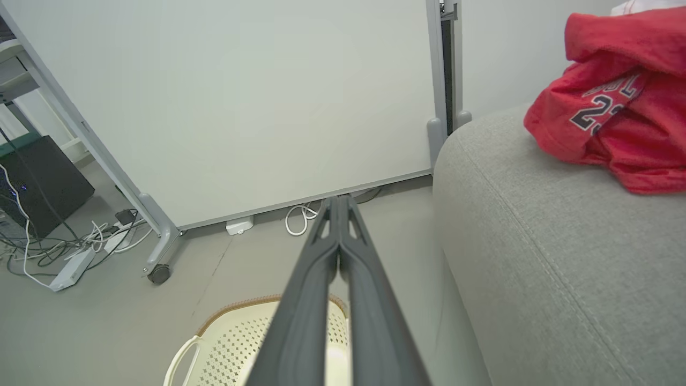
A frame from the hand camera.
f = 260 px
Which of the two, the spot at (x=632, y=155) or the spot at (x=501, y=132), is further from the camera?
The spot at (x=501, y=132).
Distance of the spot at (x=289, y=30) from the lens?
About 59.6 centimetres.
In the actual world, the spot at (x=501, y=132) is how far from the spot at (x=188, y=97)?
About 72.2 centimetres.
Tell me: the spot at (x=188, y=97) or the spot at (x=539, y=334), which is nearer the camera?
The spot at (x=539, y=334).
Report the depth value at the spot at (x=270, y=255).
About 80.9 centimetres.
